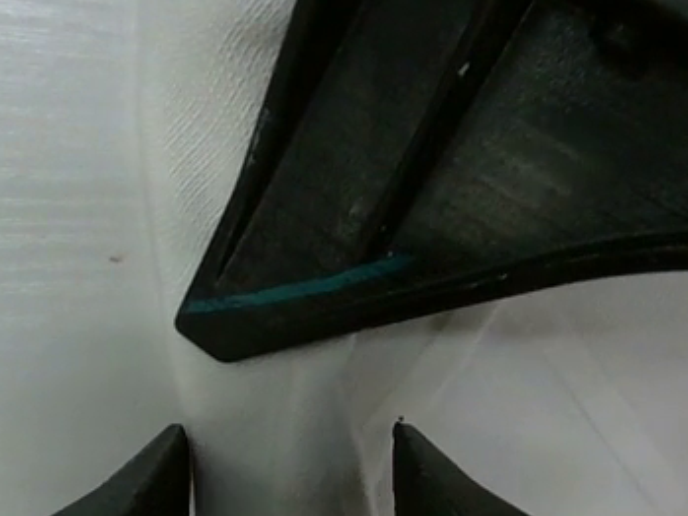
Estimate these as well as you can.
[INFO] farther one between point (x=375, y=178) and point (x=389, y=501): Point (x=389, y=501).
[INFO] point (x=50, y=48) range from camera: 13.2 cm.
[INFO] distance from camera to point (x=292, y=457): 15.3 cm.
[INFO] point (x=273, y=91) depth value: 11.8 cm.
